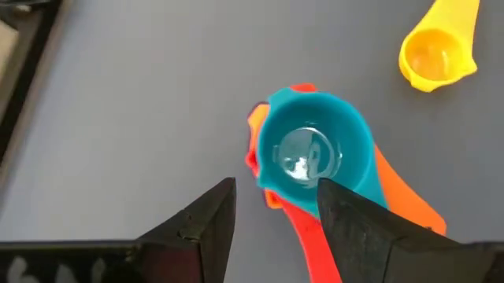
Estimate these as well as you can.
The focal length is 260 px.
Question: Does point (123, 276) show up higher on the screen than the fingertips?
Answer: No.

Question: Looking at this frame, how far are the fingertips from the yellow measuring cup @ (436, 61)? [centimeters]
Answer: 17.6 centimeters.

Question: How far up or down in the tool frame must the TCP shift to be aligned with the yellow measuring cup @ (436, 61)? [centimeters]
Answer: 4.9 centimeters up.

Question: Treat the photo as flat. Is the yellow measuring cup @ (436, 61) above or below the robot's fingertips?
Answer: Above.

